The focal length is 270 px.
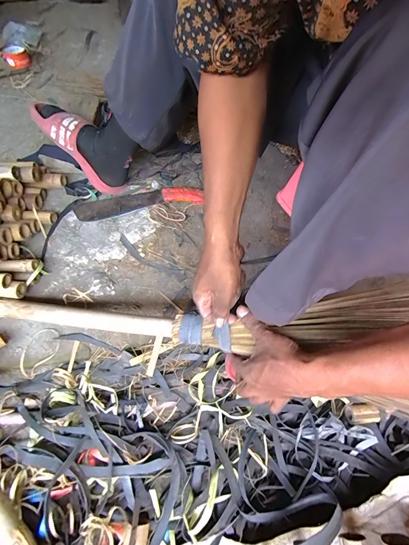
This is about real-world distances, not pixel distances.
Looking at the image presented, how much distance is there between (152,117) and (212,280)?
0.390 meters

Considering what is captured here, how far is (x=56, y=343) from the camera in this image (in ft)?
1.758

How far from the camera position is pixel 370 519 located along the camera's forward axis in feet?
1.362

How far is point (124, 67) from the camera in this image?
513 mm

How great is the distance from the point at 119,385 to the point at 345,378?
415 mm

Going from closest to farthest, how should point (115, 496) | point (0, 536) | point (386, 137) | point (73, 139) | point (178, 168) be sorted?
point (386, 137)
point (0, 536)
point (115, 496)
point (73, 139)
point (178, 168)

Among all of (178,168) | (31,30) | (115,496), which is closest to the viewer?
(115,496)

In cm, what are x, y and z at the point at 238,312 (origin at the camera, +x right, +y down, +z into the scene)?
(5.3, 6.2, 42.2)

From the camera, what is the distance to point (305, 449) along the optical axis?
498mm

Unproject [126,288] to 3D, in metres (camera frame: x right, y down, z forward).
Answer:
(-0.163, 0.032, 0.579)

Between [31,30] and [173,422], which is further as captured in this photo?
[31,30]

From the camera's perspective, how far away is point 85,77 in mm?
992

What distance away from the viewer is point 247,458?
0.495 meters

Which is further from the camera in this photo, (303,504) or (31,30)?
(31,30)

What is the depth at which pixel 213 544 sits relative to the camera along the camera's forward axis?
0.436m

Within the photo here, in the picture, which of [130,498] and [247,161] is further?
[130,498]

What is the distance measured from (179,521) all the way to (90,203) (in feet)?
2.136

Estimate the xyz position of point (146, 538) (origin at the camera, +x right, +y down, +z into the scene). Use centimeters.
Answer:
(-8.8, 41.0, 43.6)

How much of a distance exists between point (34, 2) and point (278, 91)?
1.764 meters

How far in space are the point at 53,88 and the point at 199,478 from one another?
120.9 centimetres

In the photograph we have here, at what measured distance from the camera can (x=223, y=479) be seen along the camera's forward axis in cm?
47.7

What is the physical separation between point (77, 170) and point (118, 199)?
14.8 centimetres

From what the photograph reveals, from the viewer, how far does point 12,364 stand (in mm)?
542
